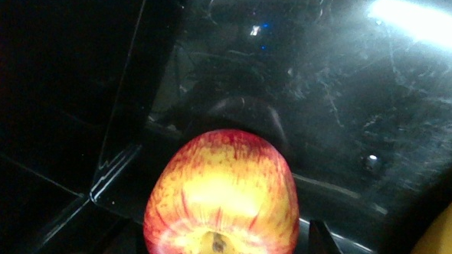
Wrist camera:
### What's the straight-line gap from fingertip to the streaked red-yellow apple near x=221, y=213 in centimetres?
Around 6.1 centimeters, I'd say.

